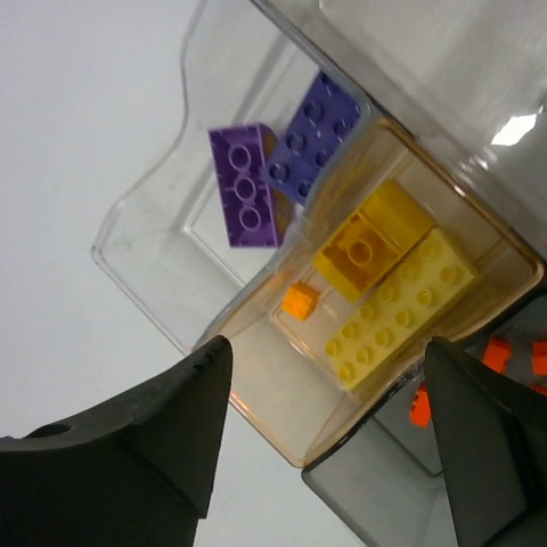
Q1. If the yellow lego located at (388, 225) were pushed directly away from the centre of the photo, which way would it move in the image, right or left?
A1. right

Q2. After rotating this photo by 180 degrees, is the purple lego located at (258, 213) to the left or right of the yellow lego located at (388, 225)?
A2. right

